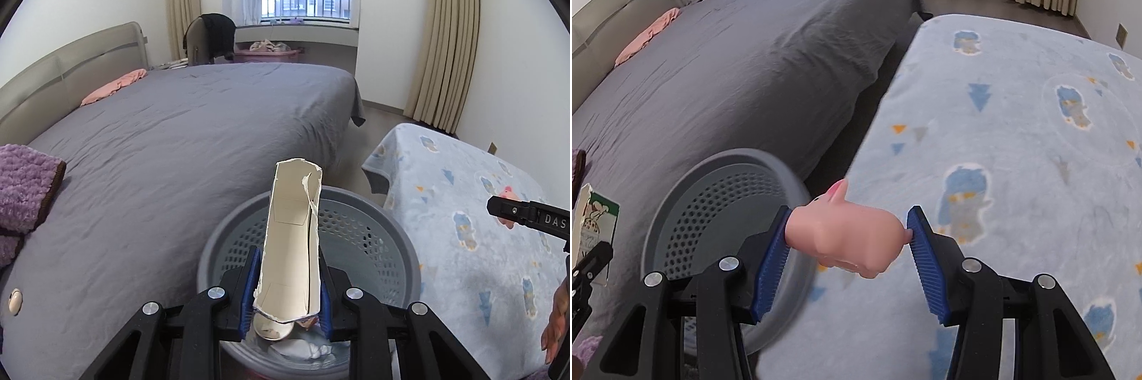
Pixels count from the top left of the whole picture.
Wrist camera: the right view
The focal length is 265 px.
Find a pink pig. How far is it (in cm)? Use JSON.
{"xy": [848, 233], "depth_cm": 9.9}
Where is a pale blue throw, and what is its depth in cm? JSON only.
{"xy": [1041, 160], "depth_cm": 23.9}
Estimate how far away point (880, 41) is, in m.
0.789
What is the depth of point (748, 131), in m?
0.451
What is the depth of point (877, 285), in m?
0.211
